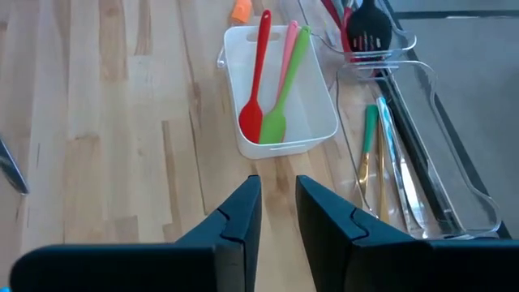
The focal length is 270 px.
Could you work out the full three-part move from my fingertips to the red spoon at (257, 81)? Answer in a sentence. It needs 1.3 cm to the left, 0.2 cm up and 31.7 cm forward.
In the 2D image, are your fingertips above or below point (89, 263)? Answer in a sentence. In the 2D image, the fingertips are above point (89, 263).
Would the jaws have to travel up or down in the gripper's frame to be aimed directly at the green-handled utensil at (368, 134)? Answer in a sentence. In gripper coordinates, the vertical direction toward the green-handled utensil at (368, 134) is down.
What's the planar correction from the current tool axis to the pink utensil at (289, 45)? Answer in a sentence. Translate 3.6 cm to the right and 5.4 cm up.
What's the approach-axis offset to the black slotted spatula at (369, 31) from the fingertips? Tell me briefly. Around 38.9 cm to go.
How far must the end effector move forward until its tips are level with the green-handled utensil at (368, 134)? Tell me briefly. 33.6 cm forward.
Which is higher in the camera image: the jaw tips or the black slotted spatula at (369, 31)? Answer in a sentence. The black slotted spatula at (369, 31) is higher in the camera image.
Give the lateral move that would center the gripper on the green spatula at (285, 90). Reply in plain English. Roughly 2.9 cm to the right for the green spatula at (285, 90).
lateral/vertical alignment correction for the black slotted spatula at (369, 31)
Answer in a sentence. Jog 17.7 cm to the right and 7.8 cm up.
